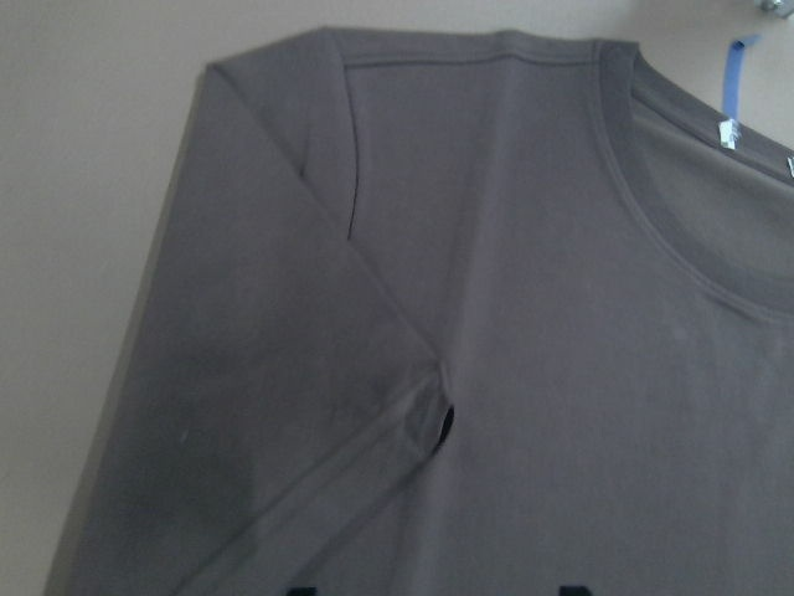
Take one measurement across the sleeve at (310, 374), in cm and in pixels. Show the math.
Physical size ≈ 11.3 cm
Opposite edges: (138, 328), (450, 412)
Size in the image = √((450 - 138)² + (412 - 328)²) = 323 px
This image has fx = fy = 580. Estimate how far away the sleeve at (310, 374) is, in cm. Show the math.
Distance from the camera = focal length · physical size / size in the image = 580 · 11.3 / 323 = 20.3 cm
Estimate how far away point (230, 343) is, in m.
0.197
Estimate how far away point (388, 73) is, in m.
0.240
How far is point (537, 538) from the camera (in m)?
0.217
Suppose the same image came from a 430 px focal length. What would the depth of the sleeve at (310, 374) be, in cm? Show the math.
Distance from the camera = focal length · physical size / size in the image = 430 · 11.3 / 323 = 15.0 cm
